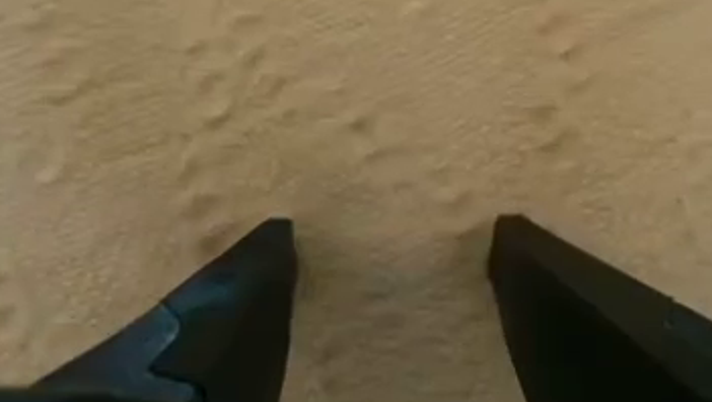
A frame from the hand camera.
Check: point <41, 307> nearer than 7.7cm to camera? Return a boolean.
false
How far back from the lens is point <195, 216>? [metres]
0.101m
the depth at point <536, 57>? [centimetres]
10.2cm
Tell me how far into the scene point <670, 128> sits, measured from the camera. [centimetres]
10.3cm
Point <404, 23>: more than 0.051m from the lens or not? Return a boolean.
true
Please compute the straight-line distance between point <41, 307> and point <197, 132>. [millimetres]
36mm
